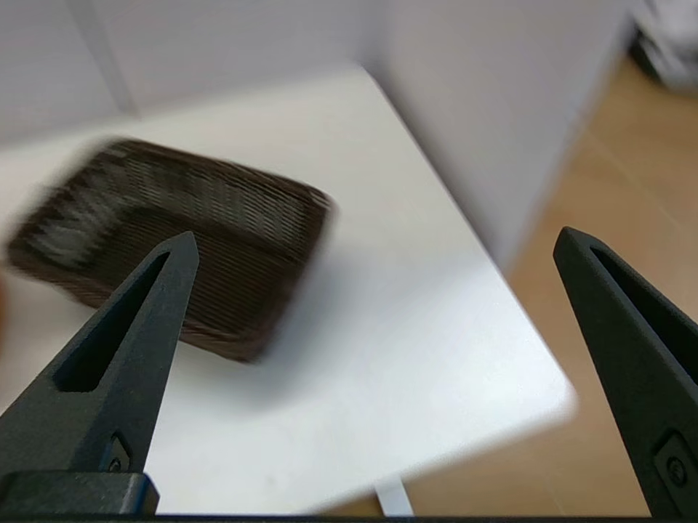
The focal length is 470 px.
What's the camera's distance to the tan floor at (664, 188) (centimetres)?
101 cm

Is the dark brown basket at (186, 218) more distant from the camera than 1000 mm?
No

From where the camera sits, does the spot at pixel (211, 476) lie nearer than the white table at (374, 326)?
Yes

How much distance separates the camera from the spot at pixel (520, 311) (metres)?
0.52 m

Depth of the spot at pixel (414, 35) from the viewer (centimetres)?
65 cm

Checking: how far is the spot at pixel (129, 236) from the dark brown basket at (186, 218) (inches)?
3 in

